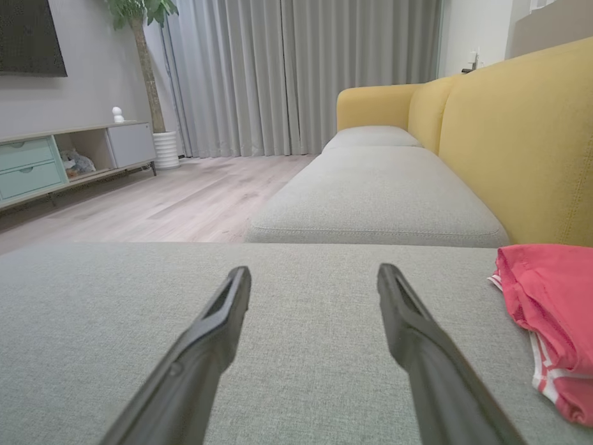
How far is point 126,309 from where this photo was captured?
0.320 metres

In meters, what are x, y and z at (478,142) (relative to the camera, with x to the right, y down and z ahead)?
(0.544, -0.241, 0.933)

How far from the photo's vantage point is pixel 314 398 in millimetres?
205

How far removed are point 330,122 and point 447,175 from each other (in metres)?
2.876

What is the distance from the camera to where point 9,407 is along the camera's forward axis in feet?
0.723

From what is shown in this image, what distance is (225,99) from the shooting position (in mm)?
3801

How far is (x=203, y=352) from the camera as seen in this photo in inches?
2.78

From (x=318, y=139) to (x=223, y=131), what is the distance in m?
1.163

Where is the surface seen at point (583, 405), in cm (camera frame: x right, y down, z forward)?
(17.6, 11.1, 16.9)

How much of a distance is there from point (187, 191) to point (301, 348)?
2.383 metres

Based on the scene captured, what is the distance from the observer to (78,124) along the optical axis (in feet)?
8.647

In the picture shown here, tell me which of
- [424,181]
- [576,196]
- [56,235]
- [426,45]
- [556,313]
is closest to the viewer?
[556,313]

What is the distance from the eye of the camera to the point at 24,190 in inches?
73.59

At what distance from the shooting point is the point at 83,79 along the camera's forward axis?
2.701 m

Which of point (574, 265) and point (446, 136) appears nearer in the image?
point (574, 265)

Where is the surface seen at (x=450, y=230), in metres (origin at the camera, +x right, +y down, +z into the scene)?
(0.289, 0.014, 0.578)

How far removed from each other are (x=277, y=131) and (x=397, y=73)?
4.655 ft

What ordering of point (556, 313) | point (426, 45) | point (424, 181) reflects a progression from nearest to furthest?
point (556, 313)
point (424, 181)
point (426, 45)

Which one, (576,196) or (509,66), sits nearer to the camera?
(576,196)

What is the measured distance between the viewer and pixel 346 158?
1192 millimetres

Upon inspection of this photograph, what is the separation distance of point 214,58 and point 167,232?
2.800 metres

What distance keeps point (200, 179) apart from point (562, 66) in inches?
102.41

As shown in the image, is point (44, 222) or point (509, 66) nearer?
point (509, 66)
